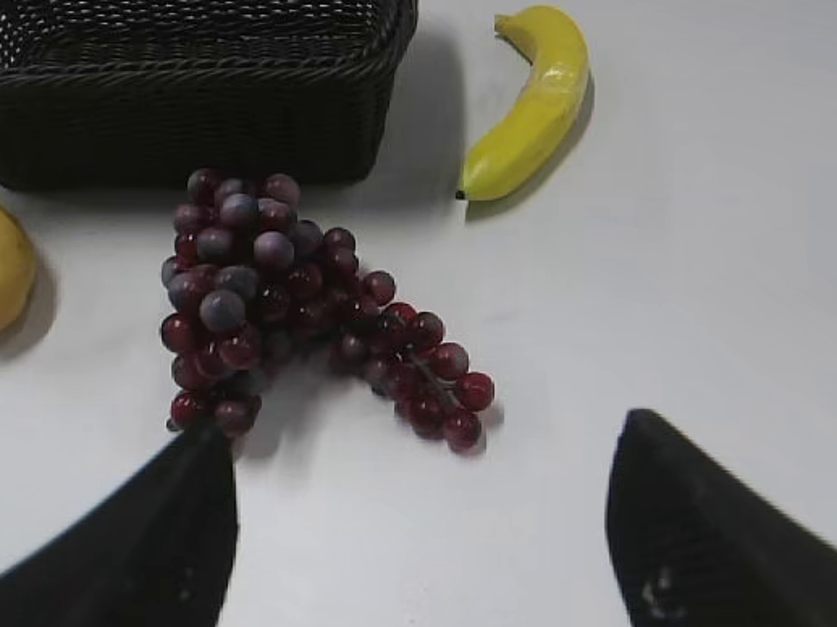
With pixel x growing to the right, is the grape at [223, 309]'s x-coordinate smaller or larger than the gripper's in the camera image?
smaller
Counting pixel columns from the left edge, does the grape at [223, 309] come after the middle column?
no
